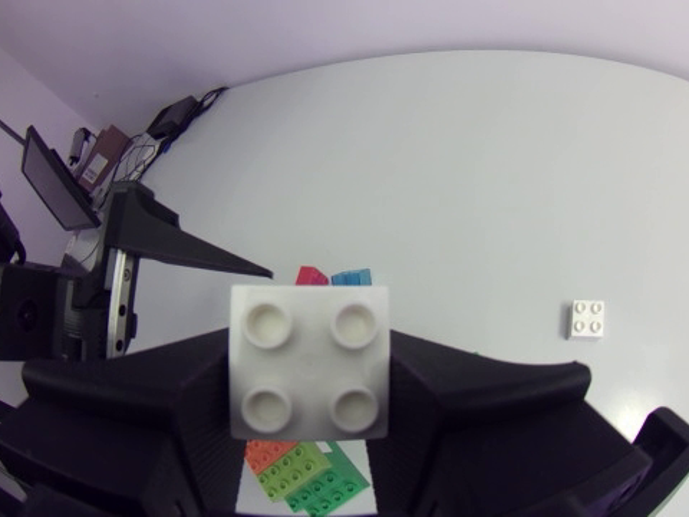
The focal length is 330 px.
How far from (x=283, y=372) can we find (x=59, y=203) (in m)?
1.23

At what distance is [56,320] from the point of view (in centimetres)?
11.4

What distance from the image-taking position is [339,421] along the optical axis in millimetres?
70

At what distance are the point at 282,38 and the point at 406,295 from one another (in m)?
0.64

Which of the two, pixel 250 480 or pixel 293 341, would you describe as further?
pixel 250 480

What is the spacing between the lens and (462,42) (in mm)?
454

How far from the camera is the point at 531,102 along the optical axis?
34.8 cm

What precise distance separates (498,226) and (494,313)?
0.09 m

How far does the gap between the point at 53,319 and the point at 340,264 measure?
30.2 centimetres

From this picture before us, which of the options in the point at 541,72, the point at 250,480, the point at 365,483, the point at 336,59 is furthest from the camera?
the point at 336,59

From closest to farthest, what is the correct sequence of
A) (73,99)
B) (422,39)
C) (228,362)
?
(228,362)
(422,39)
(73,99)

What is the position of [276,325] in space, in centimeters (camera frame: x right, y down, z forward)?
(-1.6, 1.6, 7.3)

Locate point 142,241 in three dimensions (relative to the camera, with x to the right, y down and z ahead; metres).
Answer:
(-0.093, -0.007, 0.131)

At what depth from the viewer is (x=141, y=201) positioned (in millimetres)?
156

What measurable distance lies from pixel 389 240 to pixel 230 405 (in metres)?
0.31

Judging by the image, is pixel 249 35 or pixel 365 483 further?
pixel 249 35

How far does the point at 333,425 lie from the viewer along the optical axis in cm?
7.1

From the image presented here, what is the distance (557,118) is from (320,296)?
41.2 centimetres

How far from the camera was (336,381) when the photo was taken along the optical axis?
0.07 meters

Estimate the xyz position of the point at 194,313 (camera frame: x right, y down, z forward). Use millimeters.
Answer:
(-230, 88, 464)

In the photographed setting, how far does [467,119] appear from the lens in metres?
0.39

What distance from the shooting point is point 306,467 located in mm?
227
